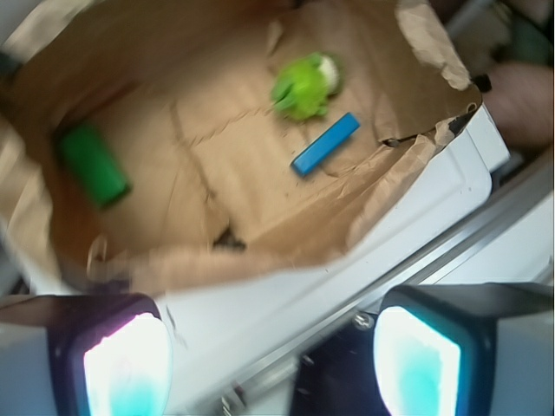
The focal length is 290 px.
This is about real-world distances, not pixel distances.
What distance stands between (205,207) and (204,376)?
14.5 centimetres

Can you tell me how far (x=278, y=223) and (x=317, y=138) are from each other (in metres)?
0.087

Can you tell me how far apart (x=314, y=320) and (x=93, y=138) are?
25.6cm

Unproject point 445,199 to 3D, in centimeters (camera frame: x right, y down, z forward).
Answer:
(16.2, -1.1, 24.8)

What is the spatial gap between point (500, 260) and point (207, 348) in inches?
10.97

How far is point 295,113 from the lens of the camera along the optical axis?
26.0 cm

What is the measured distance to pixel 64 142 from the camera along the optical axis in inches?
9.84

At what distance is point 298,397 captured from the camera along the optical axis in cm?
23.6

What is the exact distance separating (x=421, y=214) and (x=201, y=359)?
226mm

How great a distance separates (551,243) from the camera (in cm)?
25.6

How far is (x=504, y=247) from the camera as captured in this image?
25.2 cm

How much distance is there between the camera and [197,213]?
0.258 m

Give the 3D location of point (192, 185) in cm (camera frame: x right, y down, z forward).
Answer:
(-6.5, -2.4, 26.0)

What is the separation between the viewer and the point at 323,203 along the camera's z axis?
0.258 meters

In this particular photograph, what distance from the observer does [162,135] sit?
10.34 inches

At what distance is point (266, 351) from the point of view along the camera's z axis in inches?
9.45

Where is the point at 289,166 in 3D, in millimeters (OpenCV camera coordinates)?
(24, -42, 265)

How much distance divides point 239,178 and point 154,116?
0.099m
